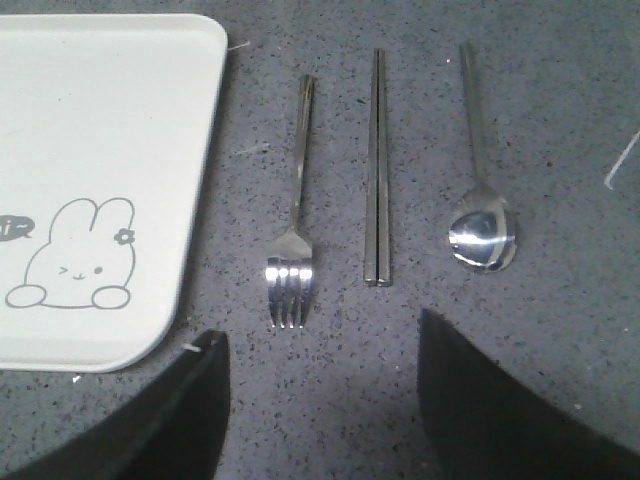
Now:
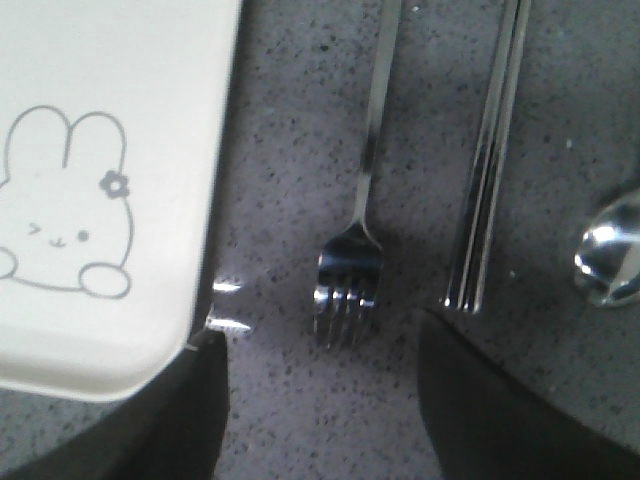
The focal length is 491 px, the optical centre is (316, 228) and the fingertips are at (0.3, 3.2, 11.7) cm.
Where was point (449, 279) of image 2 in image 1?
[366, 268]
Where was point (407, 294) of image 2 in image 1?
[338, 281]
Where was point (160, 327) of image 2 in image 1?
[150, 322]
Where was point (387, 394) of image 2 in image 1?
[333, 356]
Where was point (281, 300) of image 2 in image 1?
[244, 298]
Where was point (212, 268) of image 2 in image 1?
[191, 282]
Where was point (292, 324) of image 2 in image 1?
[253, 313]
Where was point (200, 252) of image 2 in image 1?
[181, 273]
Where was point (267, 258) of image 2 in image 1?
[232, 271]
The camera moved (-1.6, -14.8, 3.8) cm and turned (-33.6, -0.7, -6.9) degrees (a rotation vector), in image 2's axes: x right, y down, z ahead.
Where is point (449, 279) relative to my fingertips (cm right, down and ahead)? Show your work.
Same point in image 1: (366, 268)
Lens distortion: small
Without the rotation = (366, 268) rotated by (33.6, 0.7, 6.9) degrees = (393, -35)
Disparity in y = -35 - 279 = -314 px
Pixels from centre = -35 - 228 = -263 px
Depth = (focal length * move down - pixels from centre * move ahead) / disparity = (491 * (-14.8) - (-263) * 3.8) / (-314) = (-7266.8 - (-999.4)) / (-314) = -6267.4 / (-314) = 20.0 cm
Right of the camera = (x - centre x) * depth / focal length = (449 - 316) * 20.0 / 491 = 5.4 cm
Down from the camera = (y - centre y) * depth / focal length = (279 - 228) * 20.0 / 491 = 2.1 cm
From the fingertips = (right, down, depth) - fingertips = (5.4, 2.1, 20.0) - (0.3, 3.2, 11.7) = (5.1, -1.1, 8.3) cm
Between the fingers? no
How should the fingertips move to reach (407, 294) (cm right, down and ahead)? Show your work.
Same point in image 1: (338, 281)
Lens distortion: small
Without the rotation = (338, 281) rotated by (33.6, 0.7, 6.9) degrees = (359, -23)
Disparity in y = -23 - 294 = -317 px
Pixels from centre = -23 - 228 = -251 px
Depth = (focal length * move down - pixels from centre * move ahead) / disparity = (491 * (-14.8) - (-251) * 3.8) / (-317) = (-7266.8 - (-953.8)) / (-317) = -6313 / (-317) = 19.9 cm
Right of the camera = (x - centre x) * depth / focal length = (407 - 316) * 19.9 / 491 = 3.7 cm
Down from the camera = (y - centre y) * depth / focal length = (294 - 228) * 19.9 / 491 = 2.7 cm
From the fingertips = (right, down, depth) - fingertips = (3.7, 2.7, 19.9) - (0.3, 3.2, 11.7) = (3.4, -0.5, 8.2) cm
Between the fingers? no
